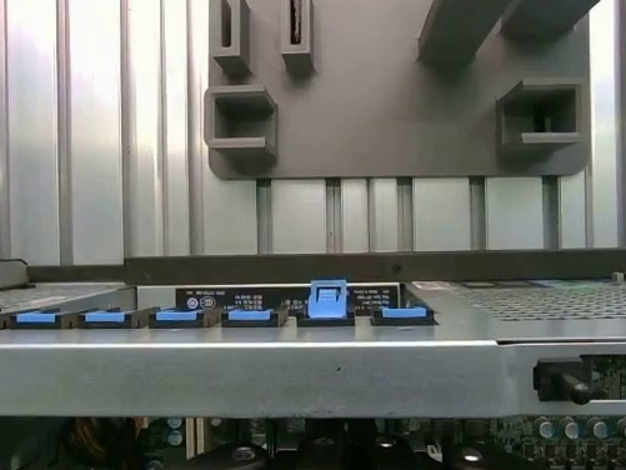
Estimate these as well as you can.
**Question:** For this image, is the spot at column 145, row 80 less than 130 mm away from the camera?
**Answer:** No.

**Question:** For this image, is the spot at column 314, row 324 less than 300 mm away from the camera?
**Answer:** Yes.

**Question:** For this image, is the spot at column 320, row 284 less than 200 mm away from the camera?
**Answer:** Yes.

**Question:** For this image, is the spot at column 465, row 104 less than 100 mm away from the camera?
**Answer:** No.

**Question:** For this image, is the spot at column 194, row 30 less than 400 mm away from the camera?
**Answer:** Yes.

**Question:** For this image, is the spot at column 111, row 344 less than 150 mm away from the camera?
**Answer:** Yes.

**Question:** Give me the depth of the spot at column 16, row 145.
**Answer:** Approximately 287 mm.

